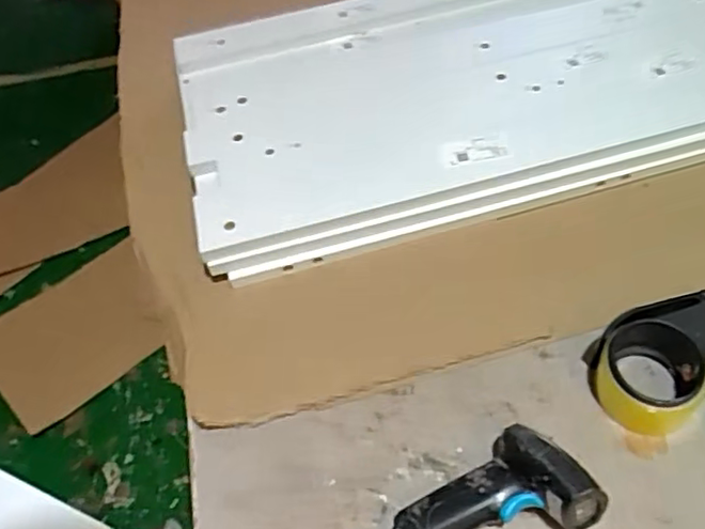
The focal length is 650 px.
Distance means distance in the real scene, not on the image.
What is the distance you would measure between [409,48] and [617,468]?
530 millimetres

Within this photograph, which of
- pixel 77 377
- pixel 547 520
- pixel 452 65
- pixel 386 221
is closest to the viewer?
pixel 547 520

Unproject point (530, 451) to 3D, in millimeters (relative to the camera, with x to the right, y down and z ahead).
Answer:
(132, 138, 479)

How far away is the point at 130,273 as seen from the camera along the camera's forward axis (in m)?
1.593

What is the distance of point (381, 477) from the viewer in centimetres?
53.6

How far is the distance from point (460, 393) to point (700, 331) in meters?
0.208

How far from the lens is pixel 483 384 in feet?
1.877

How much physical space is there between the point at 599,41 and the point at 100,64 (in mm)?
1742

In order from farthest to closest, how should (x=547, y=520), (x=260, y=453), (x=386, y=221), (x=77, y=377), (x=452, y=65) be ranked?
1. (x=77, y=377)
2. (x=452, y=65)
3. (x=386, y=221)
4. (x=260, y=453)
5. (x=547, y=520)

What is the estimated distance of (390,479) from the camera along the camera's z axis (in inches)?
21.05

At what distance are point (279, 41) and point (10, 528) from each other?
58.9cm

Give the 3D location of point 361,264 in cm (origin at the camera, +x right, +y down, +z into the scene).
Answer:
(1.0, 0.0, 66.1)

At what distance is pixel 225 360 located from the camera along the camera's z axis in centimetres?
61.4

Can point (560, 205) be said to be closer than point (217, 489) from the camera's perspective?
No

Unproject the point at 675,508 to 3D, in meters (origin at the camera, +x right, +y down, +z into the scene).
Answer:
(0.251, 0.189, 0.493)

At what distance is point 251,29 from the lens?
84.4 cm

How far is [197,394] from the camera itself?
584 mm

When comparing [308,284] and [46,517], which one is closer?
[46,517]

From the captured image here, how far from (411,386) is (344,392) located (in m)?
0.059

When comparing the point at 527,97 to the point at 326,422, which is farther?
the point at 527,97

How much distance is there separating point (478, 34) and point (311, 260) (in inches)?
14.25

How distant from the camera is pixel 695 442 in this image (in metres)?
0.520

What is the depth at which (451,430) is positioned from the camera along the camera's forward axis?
551 mm
